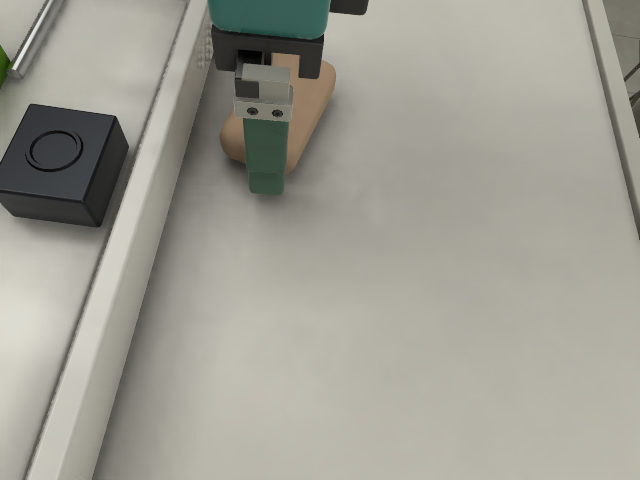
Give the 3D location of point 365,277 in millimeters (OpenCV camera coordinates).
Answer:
(27, 22, 272)

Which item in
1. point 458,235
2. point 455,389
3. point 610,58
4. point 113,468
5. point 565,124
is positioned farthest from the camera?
point 610,58

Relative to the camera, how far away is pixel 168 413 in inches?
9.00

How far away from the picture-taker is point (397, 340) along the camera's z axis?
25.7 centimetres

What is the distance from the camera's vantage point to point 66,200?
9.51 inches

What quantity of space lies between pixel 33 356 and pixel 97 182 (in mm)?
95

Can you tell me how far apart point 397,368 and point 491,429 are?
5.6 cm

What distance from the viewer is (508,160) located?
322 mm

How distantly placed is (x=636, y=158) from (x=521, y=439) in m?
0.219

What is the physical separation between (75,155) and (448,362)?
23.2 cm

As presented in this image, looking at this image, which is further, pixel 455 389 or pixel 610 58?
pixel 610 58

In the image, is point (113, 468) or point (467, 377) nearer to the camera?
point (113, 468)

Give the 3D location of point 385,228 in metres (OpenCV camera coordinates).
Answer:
(0.041, -0.007, 0.288)

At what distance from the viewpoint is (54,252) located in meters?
0.257

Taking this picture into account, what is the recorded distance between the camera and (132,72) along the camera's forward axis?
0.319 metres

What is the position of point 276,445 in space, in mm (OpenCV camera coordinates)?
(-21, 100, 227)

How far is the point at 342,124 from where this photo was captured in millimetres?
321

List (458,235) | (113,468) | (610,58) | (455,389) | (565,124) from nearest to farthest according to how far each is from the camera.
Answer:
1. (113,468)
2. (455,389)
3. (458,235)
4. (565,124)
5. (610,58)

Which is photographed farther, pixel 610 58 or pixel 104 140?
pixel 610 58

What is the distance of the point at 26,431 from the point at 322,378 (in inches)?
5.58

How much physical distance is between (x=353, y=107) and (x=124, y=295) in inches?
7.85

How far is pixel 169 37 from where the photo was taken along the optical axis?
0.338 metres

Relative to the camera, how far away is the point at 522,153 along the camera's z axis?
326mm
